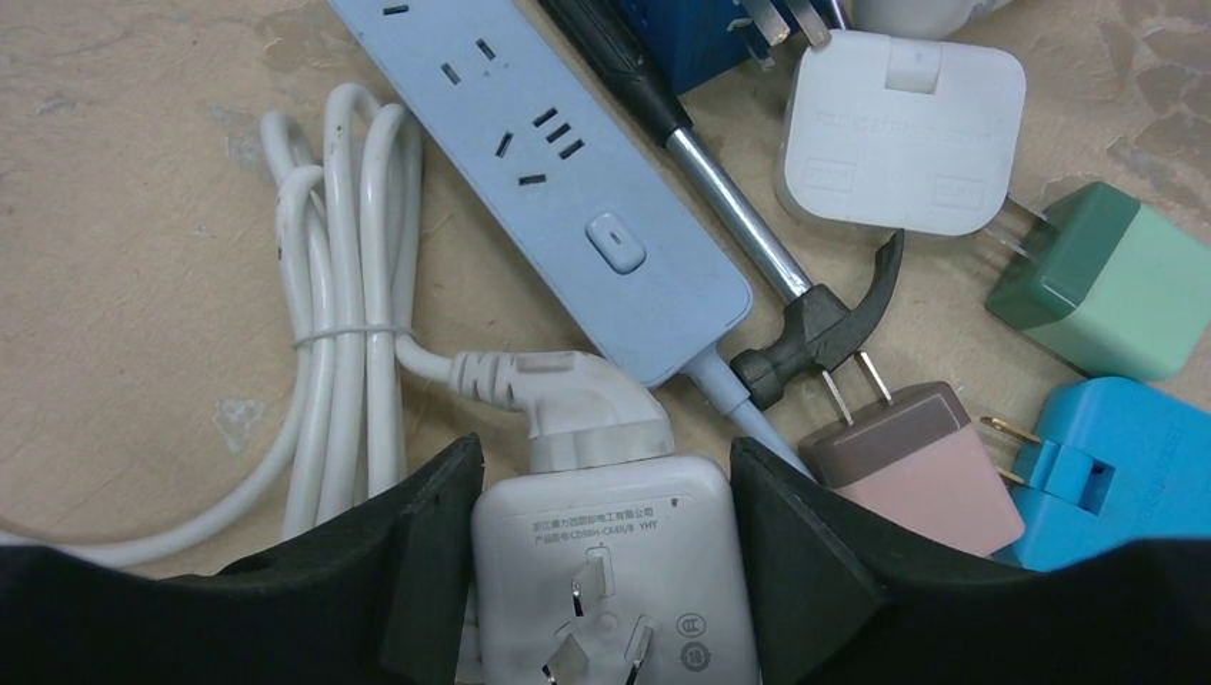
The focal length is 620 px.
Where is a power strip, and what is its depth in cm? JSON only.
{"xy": [649, 286], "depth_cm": 16.7}
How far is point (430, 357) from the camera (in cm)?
16.0
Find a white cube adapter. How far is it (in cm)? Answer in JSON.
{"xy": [906, 106], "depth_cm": 17.6}
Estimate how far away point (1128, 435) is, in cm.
16.7
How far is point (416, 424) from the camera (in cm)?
19.0
